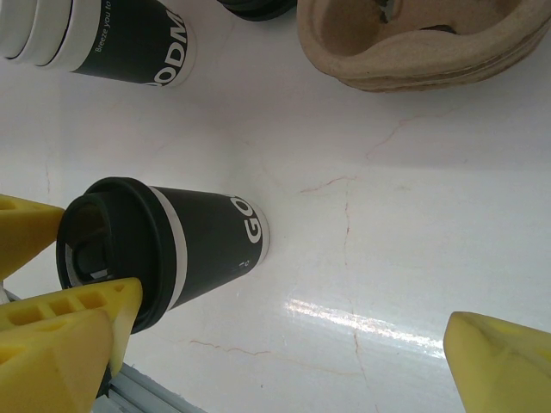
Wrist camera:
- Camera view: the cup at (184,241) left or right of the gripper?
- Left
- Alignment to the brown pulp holder at (372,55), two components please: lateral and vertical.
- Right by 4.0cm; up by 6.5cm
- Can you tell me the distance from the gripper's fingers to the black lid at (115,232)?
- 10.2cm
- Please estimate how far the cup at (184,241) lies ahead of the gripper tips along its pointing axis.
- 8.2cm
- The brown pulp holder at (372,55): still ahead of the fingertips after they advance 6cm in the direction they face? (yes/no)
- Yes
